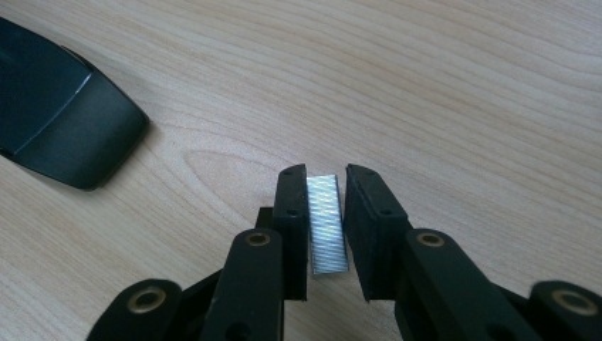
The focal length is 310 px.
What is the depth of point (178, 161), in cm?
13.1
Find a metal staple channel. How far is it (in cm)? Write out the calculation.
Pixel: (328, 252)
Opposite edges: (323, 177), (330, 272)
Span in pixels = √((330 − 323)² + (272 − 177)²) = 95 px
Actual span ≈ 3.1 cm
Distance = focal length × actual span ÷ span in pixels = 310 × 3.1 ÷ 95 = 10.1 cm
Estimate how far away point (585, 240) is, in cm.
11.2
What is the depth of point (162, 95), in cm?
14.1
